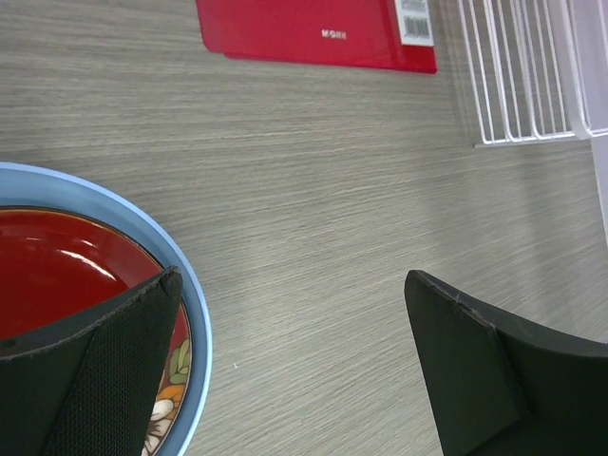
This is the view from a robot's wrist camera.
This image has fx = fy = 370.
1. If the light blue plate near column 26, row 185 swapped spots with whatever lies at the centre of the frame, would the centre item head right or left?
left
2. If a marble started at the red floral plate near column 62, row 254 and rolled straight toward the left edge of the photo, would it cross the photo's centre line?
no
